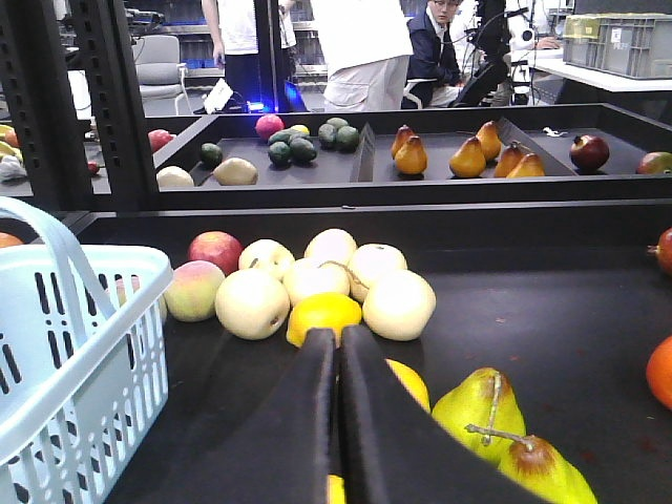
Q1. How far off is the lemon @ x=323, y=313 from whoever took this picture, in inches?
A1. 22.5

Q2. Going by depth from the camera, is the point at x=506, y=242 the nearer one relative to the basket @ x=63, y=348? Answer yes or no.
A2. no

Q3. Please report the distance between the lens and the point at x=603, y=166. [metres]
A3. 1.216

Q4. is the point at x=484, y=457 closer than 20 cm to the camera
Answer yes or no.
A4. no

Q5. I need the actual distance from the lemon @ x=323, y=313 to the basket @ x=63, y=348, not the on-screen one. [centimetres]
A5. 26.9

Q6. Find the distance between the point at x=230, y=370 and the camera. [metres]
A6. 0.572

